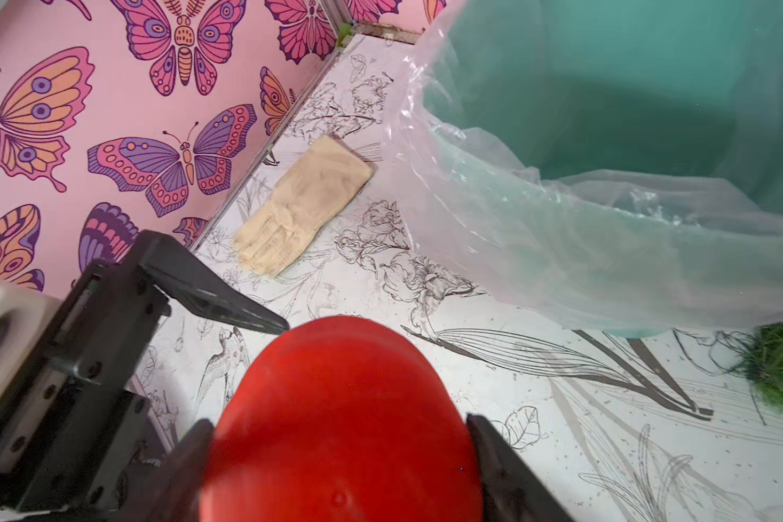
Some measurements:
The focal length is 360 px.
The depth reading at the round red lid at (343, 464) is 8 cm.
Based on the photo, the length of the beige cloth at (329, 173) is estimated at 24 cm.
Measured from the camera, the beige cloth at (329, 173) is 58 cm away.
